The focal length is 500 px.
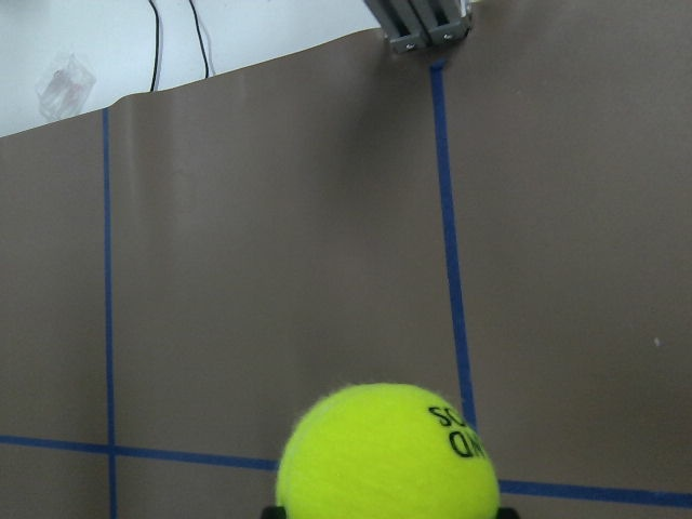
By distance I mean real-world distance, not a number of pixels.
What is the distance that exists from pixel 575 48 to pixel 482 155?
10.5 cm

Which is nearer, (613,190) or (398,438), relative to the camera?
(398,438)

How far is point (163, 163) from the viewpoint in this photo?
550 millimetres

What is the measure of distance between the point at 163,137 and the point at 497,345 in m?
0.41

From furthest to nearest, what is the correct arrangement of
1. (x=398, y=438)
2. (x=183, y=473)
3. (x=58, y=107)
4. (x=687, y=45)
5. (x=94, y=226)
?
(x=58, y=107)
(x=94, y=226)
(x=183, y=473)
(x=687, y=45)
(x=398, y=438)

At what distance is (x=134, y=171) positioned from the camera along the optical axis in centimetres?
56.7

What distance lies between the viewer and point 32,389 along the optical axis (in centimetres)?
61.5

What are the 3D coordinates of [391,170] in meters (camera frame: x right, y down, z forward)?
(0.040, -0.077, 0.442)

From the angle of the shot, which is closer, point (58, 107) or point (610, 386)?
point (610, 386)

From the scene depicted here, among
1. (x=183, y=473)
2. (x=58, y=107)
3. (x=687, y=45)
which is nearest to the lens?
(x=687, y=45)

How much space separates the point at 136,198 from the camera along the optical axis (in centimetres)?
56.4

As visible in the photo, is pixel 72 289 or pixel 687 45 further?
pixel 72 289

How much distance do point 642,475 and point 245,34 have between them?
24.15 inches

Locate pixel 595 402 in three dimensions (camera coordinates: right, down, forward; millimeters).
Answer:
(182, 106, 365)

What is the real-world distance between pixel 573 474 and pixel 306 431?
0.31m

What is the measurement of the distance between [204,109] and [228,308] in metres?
0.21

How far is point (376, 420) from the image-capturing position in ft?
0.43

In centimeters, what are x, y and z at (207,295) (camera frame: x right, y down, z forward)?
(-14.4, 3.9, 51.5)

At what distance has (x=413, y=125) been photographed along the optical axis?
43.6cm

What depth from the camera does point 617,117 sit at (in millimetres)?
371

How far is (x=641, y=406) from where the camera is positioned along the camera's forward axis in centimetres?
35.3

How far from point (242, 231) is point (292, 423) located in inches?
7.56

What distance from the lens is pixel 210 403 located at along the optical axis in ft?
1.66
